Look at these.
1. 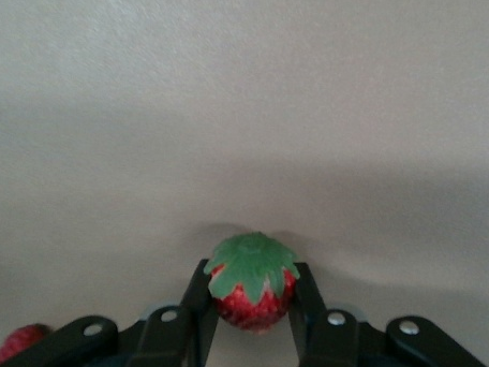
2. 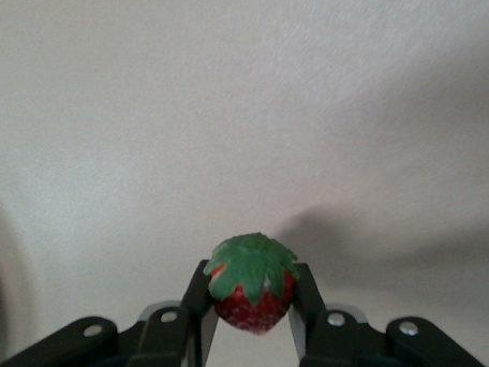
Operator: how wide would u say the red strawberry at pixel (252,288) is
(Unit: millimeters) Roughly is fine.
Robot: ~31 millimetres.
